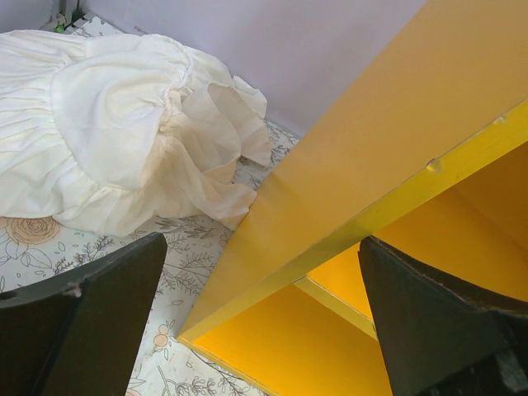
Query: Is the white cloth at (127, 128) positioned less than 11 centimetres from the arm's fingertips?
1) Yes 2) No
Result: 2) No
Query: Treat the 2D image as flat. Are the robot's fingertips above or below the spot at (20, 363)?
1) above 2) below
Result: 1) above
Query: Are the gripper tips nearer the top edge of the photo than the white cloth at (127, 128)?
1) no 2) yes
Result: 1) no
